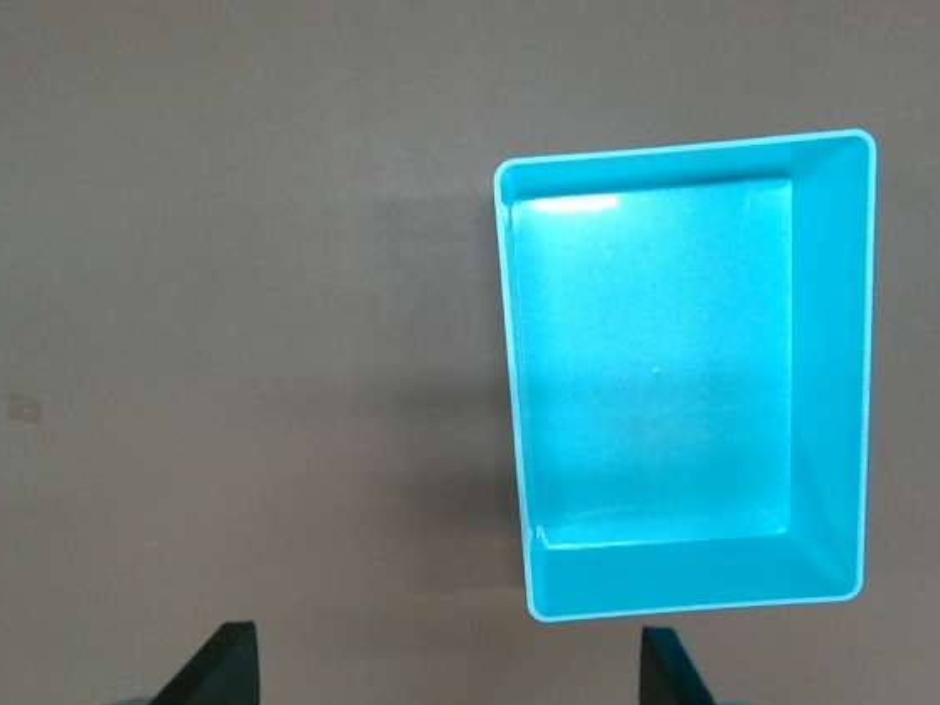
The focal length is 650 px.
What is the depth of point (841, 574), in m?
0.474
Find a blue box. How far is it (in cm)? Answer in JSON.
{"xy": [686, 285], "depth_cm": 52.0}
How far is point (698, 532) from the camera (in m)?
0.559
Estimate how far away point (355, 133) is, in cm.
50.3
